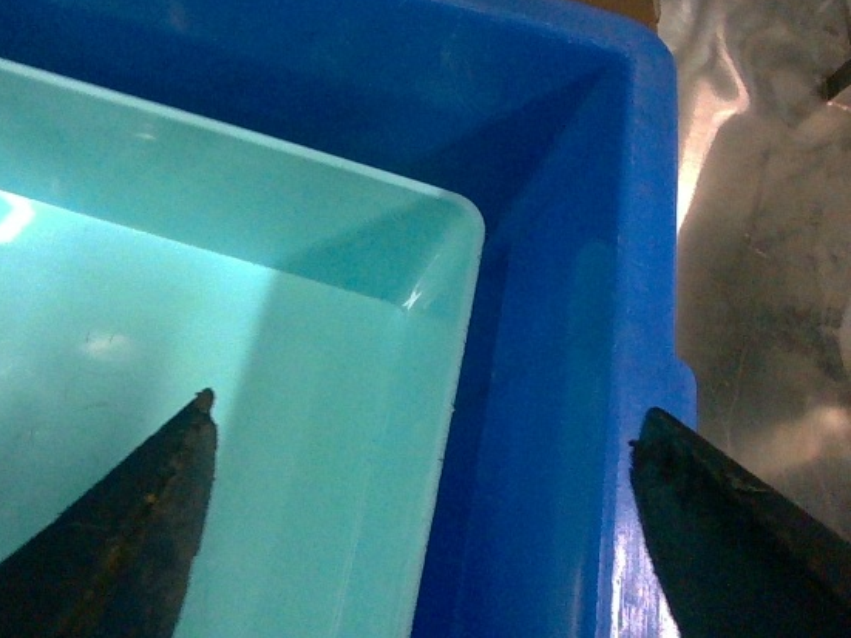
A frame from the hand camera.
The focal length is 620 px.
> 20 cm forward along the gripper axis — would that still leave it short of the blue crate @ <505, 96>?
nope
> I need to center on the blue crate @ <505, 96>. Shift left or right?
right
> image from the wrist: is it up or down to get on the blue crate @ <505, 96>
up
